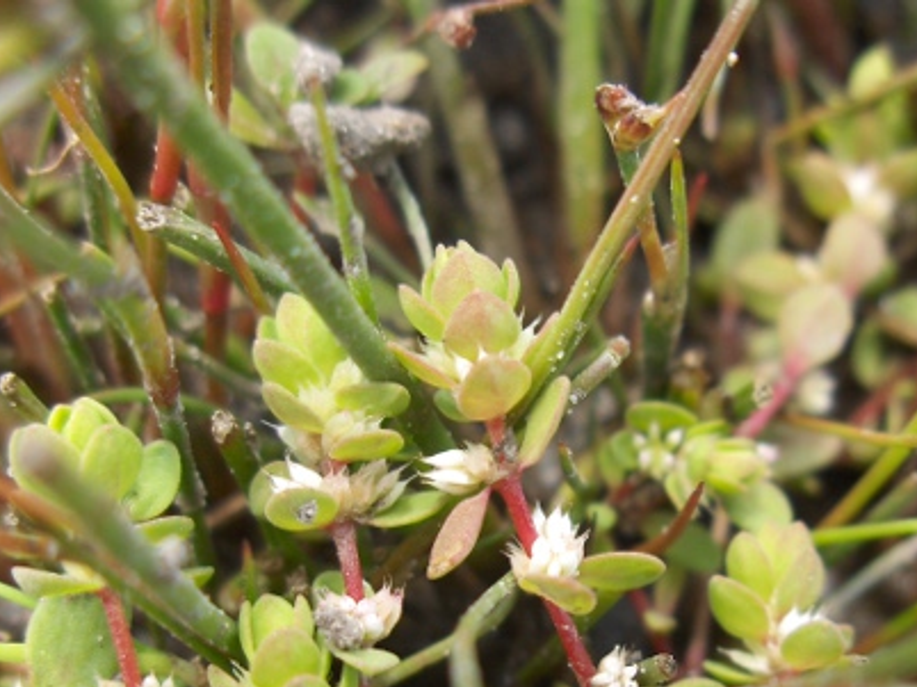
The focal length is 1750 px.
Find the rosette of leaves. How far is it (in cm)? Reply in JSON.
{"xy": [694, 462], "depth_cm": 10.1}
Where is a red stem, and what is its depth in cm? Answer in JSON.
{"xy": [550, 608], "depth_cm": 8.9}
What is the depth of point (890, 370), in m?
0.126
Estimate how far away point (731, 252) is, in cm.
12.6
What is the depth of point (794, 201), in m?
0.132
